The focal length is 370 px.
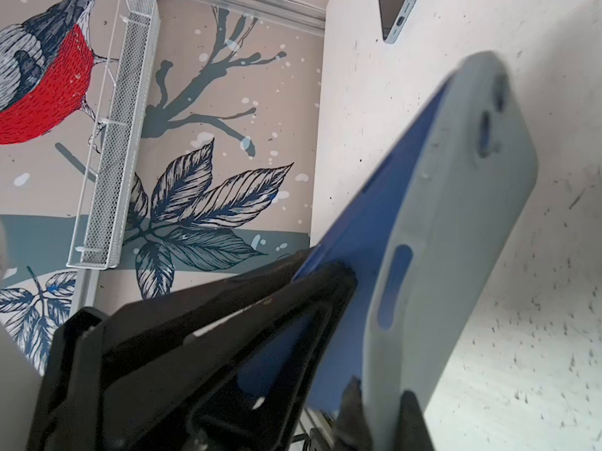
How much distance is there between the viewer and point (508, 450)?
0.190 m

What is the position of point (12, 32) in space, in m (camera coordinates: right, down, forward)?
(-0.492, -0.323, 0.762)

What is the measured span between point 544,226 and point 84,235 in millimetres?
714

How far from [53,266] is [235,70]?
465 mm

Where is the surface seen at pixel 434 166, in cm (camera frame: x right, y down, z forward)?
(4.0, -1.7, 10.6)

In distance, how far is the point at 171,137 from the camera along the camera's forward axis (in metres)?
0.791

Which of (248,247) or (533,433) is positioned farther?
(248,247)

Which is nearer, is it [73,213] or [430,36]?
[430,36]

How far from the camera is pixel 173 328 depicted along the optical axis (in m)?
0.143

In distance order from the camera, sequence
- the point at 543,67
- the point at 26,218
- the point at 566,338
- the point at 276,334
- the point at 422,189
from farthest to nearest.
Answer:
the point at 26,218 → the point at 543,67 → the point at 566,338 → the point at 276,334 → the point at 422,189

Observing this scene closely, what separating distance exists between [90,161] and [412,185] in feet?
2.558

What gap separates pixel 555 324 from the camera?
0.162 metres

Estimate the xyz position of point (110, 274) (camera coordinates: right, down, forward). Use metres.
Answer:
(-0.321, 0.076, 0.758)

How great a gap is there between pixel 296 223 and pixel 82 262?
36.0cm

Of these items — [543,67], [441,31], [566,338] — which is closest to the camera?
[566,338]

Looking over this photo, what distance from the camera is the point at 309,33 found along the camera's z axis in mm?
849

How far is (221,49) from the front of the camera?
0.818m

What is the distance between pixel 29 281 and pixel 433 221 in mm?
796

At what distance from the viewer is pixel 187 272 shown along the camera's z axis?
778 millimetres

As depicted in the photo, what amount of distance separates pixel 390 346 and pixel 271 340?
5.1 cm

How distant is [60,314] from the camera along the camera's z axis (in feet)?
2.428

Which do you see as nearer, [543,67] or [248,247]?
[543,67]

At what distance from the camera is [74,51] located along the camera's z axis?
2.545ft
